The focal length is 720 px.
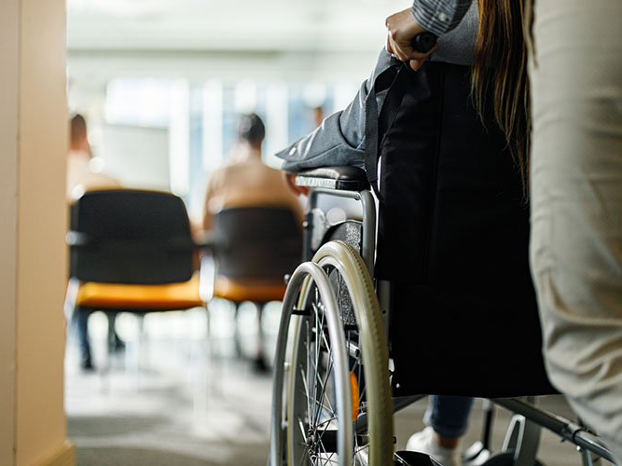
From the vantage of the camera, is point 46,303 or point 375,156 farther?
point 46,303

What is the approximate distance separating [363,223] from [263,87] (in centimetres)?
796

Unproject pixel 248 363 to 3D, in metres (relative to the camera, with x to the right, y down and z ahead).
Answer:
(-0.33, 0.69, 3.86)

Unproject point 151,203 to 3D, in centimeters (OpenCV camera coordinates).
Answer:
(-63, -12, 289)

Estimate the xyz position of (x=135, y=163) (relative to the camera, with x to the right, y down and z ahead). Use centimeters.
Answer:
(-105, -41, 435)

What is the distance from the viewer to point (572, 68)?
2.36 ft

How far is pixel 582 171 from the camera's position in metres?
0.72

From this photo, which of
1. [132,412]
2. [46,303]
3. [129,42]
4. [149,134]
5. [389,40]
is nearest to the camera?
[389,40]

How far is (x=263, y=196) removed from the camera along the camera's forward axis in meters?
3.78

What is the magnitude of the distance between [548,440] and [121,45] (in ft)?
23.1

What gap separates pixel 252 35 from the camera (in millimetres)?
8082

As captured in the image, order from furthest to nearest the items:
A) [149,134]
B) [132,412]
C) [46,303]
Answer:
1. [149,134]
2. [132,412]
3. [46,303]

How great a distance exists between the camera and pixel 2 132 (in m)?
1.51

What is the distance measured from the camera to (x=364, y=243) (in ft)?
3.61

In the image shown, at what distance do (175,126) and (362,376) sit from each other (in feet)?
26.3

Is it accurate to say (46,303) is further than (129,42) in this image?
No

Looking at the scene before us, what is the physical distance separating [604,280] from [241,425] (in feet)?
6.74

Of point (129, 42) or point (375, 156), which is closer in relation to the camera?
point (375, 156)

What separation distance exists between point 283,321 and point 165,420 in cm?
151

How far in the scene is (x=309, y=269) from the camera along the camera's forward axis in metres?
1.15

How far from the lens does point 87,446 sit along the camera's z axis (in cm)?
226

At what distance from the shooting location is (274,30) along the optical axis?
7858 mm

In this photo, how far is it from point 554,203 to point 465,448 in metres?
1.69
